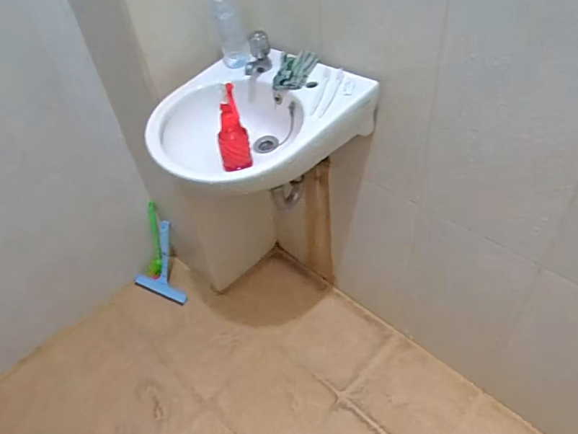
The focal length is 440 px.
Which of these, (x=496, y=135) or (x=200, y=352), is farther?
(x=200, y=352)

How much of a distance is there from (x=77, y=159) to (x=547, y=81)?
138.8cm

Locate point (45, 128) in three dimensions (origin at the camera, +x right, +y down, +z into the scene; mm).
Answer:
(-780, -283, 1425)

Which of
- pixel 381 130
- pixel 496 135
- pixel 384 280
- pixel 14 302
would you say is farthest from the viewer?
pixel 14 302

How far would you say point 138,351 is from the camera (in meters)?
1.509

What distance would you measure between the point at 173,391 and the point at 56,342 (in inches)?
20.19

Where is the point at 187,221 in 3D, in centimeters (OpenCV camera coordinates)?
(-37.4, 1.7, 162.8)

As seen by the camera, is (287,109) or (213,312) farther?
(213,312)

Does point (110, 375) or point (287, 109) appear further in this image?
point (110, 375)

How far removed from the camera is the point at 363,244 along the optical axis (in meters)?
1.340

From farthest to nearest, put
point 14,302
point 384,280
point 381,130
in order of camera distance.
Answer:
point 14,302, point 384,280, point 381,130

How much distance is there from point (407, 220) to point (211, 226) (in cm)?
77.7

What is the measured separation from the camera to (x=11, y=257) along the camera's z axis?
5.015 feet

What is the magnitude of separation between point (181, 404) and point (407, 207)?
0.899m

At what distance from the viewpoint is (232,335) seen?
59.28 inches

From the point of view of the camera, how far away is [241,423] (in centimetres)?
129.9

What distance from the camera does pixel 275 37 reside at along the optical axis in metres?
1.056

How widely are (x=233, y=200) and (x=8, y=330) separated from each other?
0.898 metres

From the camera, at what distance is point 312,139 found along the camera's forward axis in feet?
2.822

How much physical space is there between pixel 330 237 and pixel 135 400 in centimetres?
79.7

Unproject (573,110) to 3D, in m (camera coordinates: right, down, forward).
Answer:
(0.454, -0.170, 0.709)

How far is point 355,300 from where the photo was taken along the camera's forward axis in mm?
1525

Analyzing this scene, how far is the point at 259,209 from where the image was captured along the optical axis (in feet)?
5.623
